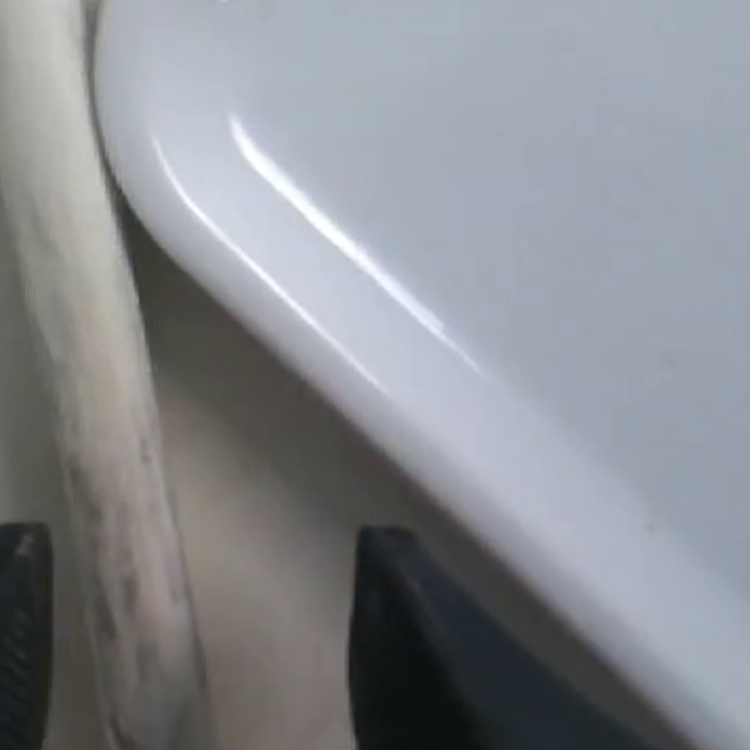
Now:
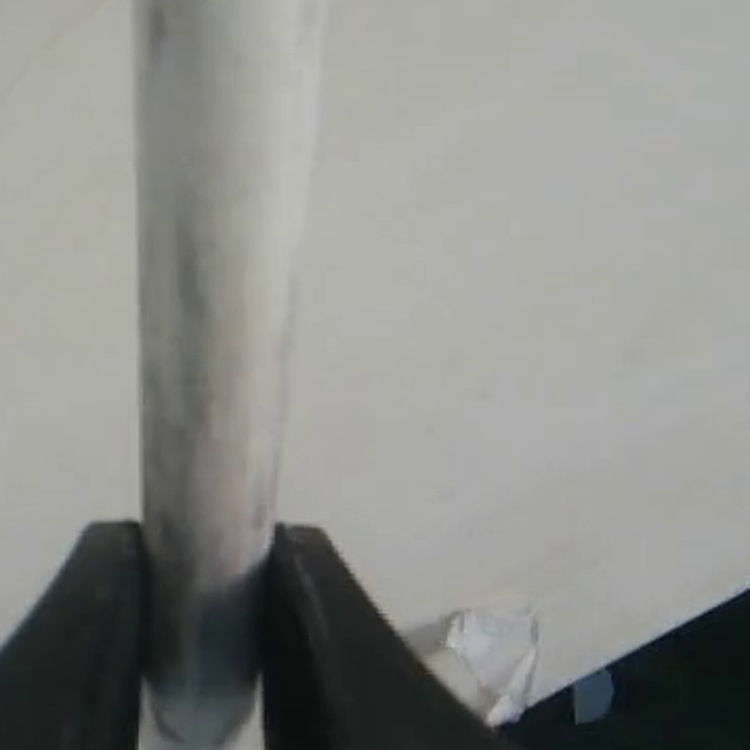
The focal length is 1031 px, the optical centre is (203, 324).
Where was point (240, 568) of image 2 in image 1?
moved
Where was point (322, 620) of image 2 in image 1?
on the gripper
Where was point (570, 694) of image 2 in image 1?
out of view
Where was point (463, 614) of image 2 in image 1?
out of view
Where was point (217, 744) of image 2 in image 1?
moved
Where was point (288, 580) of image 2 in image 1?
on the gripper
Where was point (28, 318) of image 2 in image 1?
out of view
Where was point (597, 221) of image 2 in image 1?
out of view
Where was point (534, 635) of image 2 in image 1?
out of view
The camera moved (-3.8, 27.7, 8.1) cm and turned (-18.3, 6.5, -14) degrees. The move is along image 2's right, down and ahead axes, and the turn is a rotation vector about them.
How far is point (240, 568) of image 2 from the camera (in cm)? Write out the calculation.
Match in image 1: it moved, so can't triangulate
Depth ≈ 10.3 cm
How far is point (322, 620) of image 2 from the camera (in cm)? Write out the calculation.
Match in image 1: it moves with the camera, so can't triangulate
Depth ≈ 9.2 cm
